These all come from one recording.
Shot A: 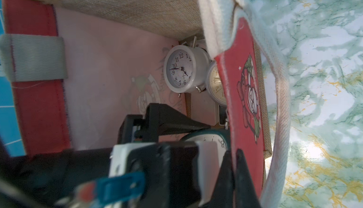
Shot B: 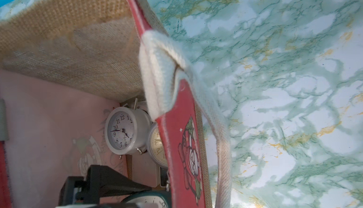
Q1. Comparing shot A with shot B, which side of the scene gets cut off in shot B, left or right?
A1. left

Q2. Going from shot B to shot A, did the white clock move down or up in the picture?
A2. up

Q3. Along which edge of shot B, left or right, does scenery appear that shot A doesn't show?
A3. right

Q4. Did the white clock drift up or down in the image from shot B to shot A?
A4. up

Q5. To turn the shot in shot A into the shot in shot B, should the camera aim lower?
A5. no

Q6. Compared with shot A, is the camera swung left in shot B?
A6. no

